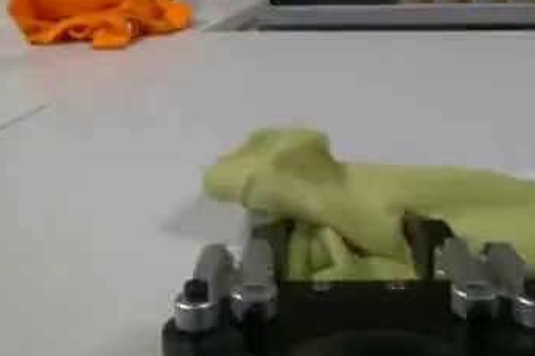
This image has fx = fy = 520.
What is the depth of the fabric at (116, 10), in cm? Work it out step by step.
Real size ≈ 24.0 cm
Endpoints: (10, 5), (190, 15)
Size in the image = √((190 − 10)² + (15 − 5)²) = 180 px
Distance = focal length × real size / size in the image = 520 × 24.0 / 180 = 69.3 cm
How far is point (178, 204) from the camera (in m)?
0.26
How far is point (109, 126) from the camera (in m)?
0.37
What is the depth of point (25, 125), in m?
0.38
